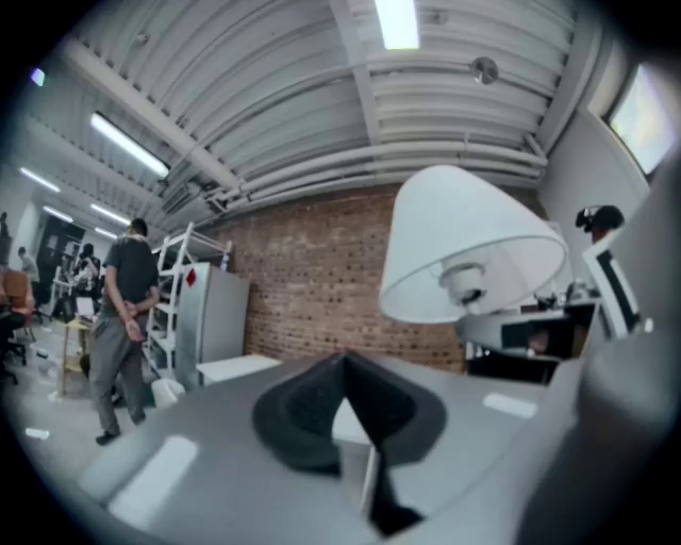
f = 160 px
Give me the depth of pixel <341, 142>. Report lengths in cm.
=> 144.6 centimeters.
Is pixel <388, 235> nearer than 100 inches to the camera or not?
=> Yes.
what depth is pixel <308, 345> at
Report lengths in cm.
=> 134.5 centimeters.
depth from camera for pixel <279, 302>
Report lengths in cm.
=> 153.8 centimeters.
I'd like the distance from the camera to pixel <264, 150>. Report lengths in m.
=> 1.492 meters.
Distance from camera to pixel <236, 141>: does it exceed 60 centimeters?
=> Yes.
